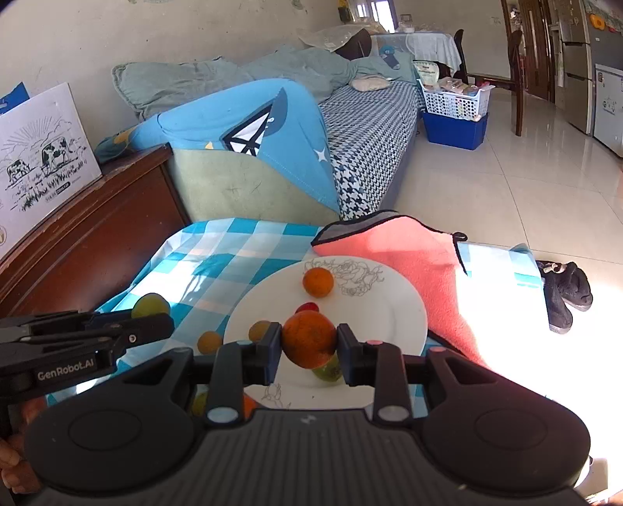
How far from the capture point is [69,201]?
0.349m

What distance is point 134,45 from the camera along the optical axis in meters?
0.631

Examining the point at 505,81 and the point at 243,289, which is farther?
the point at 505,81

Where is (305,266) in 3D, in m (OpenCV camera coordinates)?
(-0.002, 0.006, 0.358)

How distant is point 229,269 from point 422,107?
1.658m

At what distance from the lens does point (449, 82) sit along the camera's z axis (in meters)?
1.210

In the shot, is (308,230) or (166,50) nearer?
(308,230)

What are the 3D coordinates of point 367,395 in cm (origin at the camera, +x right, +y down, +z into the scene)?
(4.8, 10.6, 20.9)

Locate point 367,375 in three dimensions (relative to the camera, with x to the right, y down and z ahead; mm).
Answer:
(21, 39, 92)

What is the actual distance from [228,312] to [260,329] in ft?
0.294

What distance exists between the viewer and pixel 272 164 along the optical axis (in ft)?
1.370

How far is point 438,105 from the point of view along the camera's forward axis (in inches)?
54.30

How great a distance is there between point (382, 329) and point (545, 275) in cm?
60.1

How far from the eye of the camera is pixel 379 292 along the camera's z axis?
0.998 feet

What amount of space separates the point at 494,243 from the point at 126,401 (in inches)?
38.77

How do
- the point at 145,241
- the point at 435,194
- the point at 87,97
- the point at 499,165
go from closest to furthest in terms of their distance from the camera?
the point at 145,241 → the point at 87,97 → the point at 435,194 → the point at 499,165

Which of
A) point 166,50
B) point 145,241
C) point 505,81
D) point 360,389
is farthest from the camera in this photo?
point 505,81

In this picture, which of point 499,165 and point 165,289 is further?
point 499,165

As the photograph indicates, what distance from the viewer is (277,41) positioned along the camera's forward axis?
4.341ft

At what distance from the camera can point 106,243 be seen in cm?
39.5

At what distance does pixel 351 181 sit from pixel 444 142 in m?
1.363

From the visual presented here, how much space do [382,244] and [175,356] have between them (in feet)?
1.003

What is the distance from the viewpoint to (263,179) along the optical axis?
0.450 m
